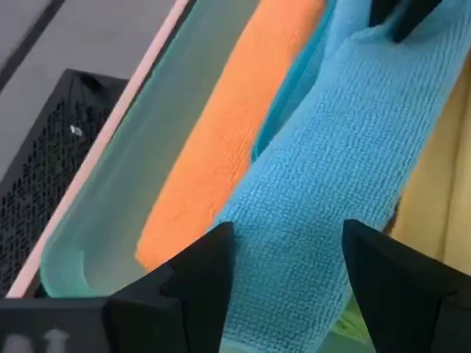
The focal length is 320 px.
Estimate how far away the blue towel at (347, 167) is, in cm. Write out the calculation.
Physical size: about 5.1 cm
Opposite edges: (279, 132), (399, 194)
Size in the image = sqrt((399 - 279)^2 + (194 - 132)^2) = 135 px
Depth = focal length * physical size / size in the image = 320 * 5.1 / 135 = 12.1 cm
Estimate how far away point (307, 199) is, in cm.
11.5
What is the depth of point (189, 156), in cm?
16.3
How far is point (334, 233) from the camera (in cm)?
11.2
